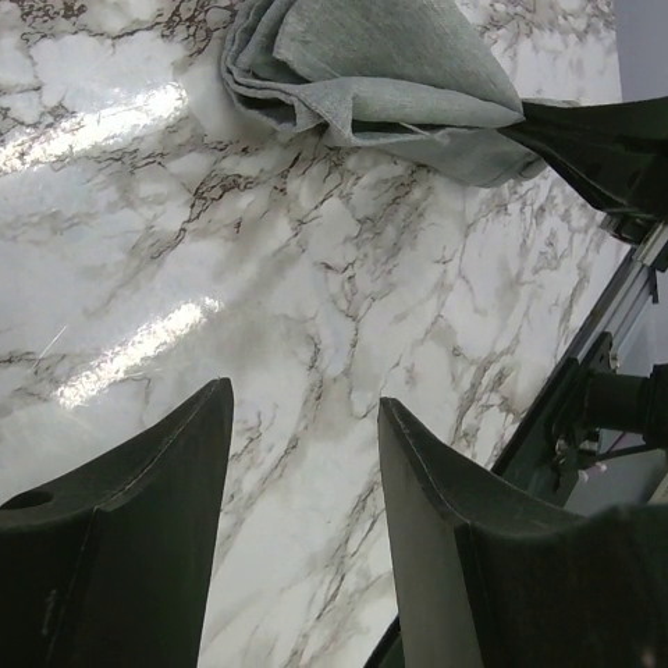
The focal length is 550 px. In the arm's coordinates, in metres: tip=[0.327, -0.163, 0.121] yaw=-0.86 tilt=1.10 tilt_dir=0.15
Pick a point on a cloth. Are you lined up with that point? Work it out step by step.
Cloth: pixel (398, 77)
Where the gripper would land if it went straight down: (126, 383)
Gap right in the image ≈ 0.113 m
Gap up in the image ≈ 0.145 m
Image right, in the arm's axes = (cos(yaw), sin(yaw)) = (cos(-0.86), sin(-0.86)) = (0.652, -0.758)
Image up, in the arm's axes = (-sin(yaw), cos(yaw)) = (0.758, 0.652)
Move = gap right * image right + gap up * image up = 0.113 * (0.652, -0.758) + 0.145 * (0.758, 0.652) = (0.184, 0.009) m
New position = tip + move = (0.327, -0.163) + (0.184, 0.009) = (0.511, -0.154) m
Length of the move = sqrt(0.184^2 + 0.009^2) = 0.184 m
Lined up (within 0.02 m)? 0.184 >= 0.02, so no
